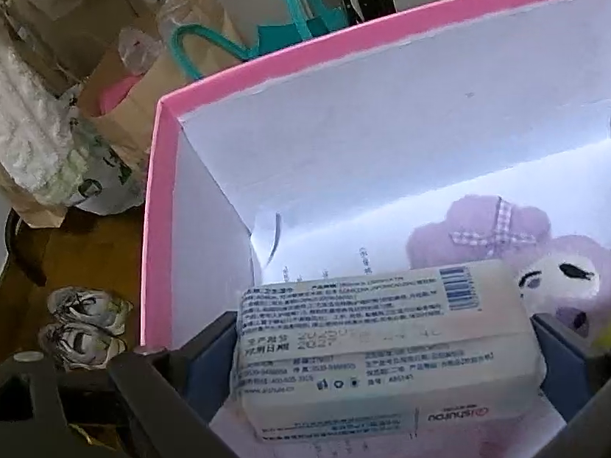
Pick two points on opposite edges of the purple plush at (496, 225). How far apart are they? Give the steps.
True size ≈ 6.1 cm
Edges: (410, 235), (548, 220)
Size in pixels = √((548 - 410)² + (235 - 220)²) = 139 px
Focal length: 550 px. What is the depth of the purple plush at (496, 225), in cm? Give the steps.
Distance = focal length × true size / size in pixels = 550 × 6.1 / 139 = 24.1 cm
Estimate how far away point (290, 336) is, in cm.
13.7
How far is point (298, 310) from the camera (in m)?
0.144
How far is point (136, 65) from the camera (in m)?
0.866
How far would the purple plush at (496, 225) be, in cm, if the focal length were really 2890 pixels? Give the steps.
Distance = focal length × true size / size in pixels = 2890 × 6.1 / 139 = 126.8 cm
